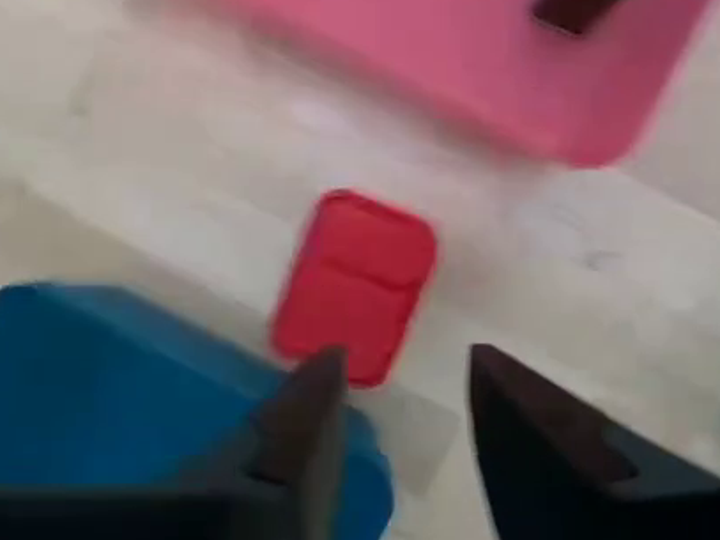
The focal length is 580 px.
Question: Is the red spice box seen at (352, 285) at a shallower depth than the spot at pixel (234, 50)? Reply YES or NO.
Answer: YES.

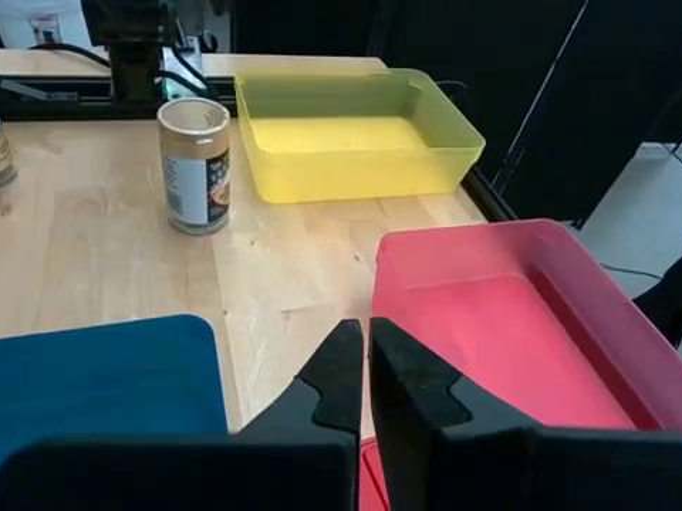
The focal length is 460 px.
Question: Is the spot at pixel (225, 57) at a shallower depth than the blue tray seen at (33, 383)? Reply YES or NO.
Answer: NO.

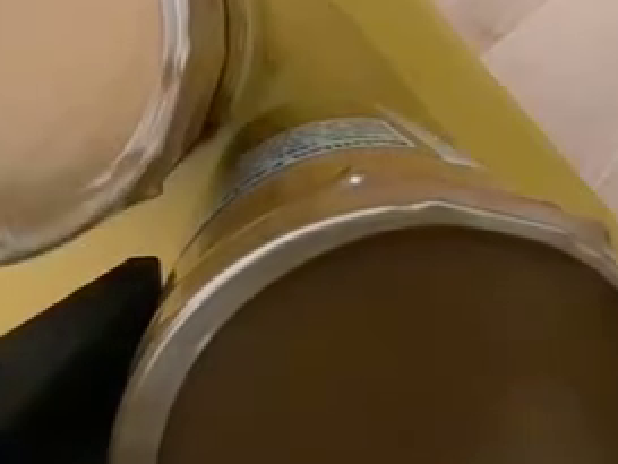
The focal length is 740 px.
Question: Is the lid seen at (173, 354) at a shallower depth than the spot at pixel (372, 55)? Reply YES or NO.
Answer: YES.

